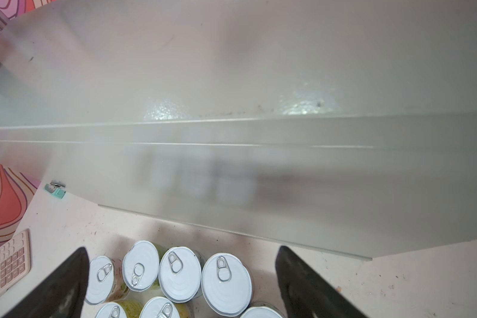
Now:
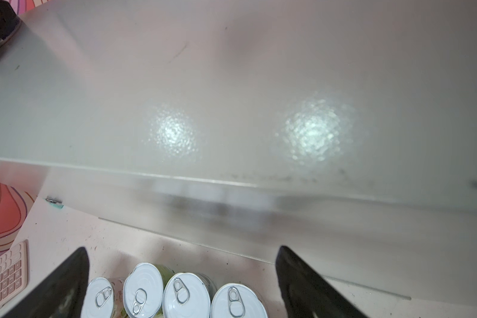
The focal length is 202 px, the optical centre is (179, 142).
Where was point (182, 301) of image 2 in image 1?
[176, 271]
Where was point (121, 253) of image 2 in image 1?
[120, 236]
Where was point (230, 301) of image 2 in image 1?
[218, 268]
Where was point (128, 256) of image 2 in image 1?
[126, 239]
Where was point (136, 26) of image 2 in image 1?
[134, 23]
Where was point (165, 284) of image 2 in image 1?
[160, 258]
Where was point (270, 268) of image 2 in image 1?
[255, 241]
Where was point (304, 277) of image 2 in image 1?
on the gripper
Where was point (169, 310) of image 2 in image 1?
[164, 279]
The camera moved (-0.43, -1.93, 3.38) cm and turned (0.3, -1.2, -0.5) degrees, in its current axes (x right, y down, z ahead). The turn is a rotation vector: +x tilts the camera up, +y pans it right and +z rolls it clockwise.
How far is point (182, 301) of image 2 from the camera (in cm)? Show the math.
Match in image 1: (176, 271)
Lens distortion: small, but non-square pixels can throw off triangulation
Estimated depth ≈ 29.9 cm
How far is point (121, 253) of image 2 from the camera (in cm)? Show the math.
Match in image 1: (120, 236)
Lens distortion: small, but non-square pixels can throw off triangulation
Estimated depth ≈ 43.7 cm
